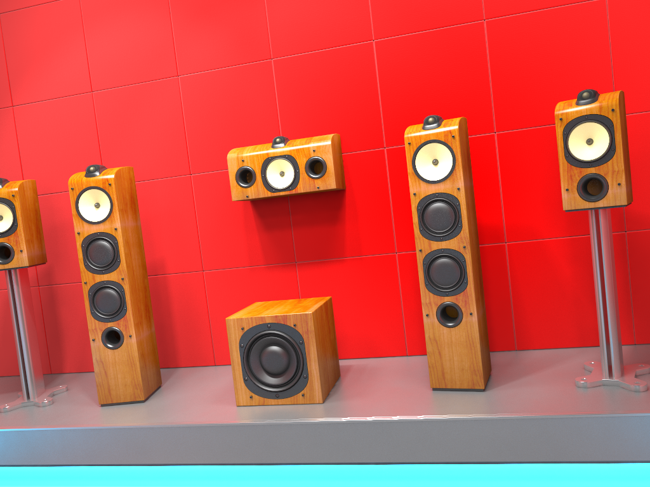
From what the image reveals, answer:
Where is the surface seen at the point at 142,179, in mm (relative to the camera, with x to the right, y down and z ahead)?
(-954, -337, 2942)

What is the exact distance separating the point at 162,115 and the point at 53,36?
763 millimetres

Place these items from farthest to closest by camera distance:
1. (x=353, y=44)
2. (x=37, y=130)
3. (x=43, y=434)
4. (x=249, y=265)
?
(x=37, y=130) → (x=249, y=265) → (x=353, y=44) → (x=43, y=434)

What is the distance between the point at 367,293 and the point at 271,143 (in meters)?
0.85

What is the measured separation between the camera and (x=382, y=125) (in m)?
2.64

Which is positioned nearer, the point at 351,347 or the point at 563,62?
the point at 563,62

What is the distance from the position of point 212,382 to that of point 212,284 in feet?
1.68

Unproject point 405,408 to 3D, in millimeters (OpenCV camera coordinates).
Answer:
(291, 594, 2024)

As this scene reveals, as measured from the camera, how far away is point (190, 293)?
2933 millimetres

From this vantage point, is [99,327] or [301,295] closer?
[99,327]

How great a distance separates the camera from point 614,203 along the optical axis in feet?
6.30

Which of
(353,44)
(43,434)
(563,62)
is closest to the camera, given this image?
(43,434)

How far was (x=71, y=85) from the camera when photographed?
2991 millimetres

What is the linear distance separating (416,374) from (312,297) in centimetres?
66

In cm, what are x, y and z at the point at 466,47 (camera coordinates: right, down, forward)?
(63, -88, 253)

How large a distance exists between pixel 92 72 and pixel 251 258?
1.30m

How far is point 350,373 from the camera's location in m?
2.53

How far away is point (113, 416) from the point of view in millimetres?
2311

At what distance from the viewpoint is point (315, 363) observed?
216 cm

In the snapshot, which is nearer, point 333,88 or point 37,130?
point 333,88

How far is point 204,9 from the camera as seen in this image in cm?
279

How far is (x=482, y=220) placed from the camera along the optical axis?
2574 mm

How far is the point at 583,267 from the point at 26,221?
252 cm
